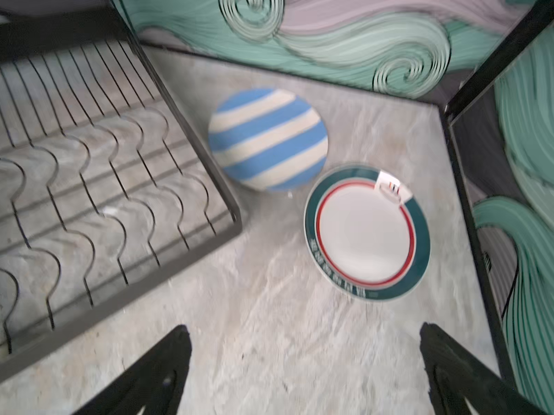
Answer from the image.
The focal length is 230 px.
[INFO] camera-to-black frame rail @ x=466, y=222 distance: 37.8 cm
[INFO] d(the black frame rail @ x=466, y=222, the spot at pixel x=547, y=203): 10.8 cm
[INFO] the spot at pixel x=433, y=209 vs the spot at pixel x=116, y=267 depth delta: 7.8 cm
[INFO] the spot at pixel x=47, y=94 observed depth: 38.1 cm
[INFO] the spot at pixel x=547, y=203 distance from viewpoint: 30.9 cm
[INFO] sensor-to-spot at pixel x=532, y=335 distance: 31.4 cm
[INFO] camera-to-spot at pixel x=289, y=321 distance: 30.3 cm
